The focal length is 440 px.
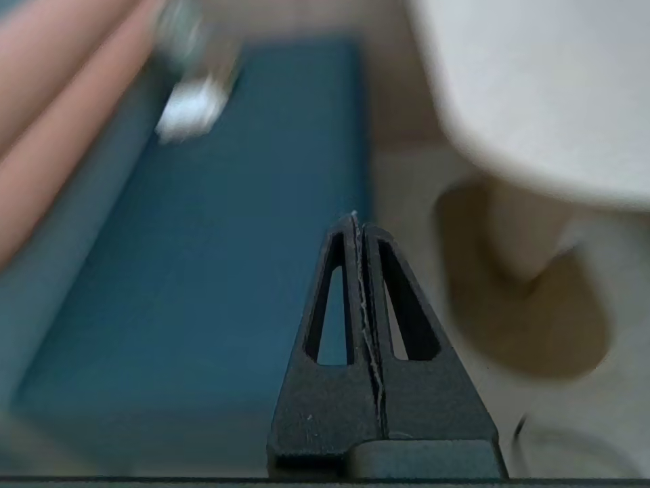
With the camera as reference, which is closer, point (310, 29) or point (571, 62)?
point (571, 62)

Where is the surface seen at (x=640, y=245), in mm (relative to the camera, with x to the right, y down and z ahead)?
(906, 5, 1267)

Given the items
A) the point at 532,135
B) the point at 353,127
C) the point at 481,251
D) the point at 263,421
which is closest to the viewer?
the point at 532,135

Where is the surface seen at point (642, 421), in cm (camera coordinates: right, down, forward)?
(67.3, 37.8, 93.0)

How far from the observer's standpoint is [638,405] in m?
0.957

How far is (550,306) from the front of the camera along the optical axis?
3.684 feet

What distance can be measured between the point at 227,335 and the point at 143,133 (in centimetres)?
62.0

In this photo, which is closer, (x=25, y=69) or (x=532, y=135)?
(x=532, y=135)

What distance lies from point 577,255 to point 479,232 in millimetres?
272

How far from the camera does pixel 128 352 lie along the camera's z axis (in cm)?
63.4

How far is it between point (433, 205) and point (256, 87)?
67.1cm

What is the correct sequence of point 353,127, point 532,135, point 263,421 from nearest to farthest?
point 532,135
point 263,421
point 353,127

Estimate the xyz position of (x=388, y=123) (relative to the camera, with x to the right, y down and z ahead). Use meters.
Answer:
(0.236, -0.449, 1.641)

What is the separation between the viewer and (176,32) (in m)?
1.034

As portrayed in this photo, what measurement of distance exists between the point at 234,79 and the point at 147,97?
0.242 meters

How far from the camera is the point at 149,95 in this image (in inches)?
41.66

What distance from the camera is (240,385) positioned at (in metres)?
0.581

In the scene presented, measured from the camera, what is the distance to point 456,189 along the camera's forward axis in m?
1.488

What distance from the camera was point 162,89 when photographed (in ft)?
3.657

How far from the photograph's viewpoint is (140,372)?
23.96 inches

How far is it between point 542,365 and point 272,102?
90.3 cm

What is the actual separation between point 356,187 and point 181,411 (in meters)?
0.487

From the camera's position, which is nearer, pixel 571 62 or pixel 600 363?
pixel 571 62
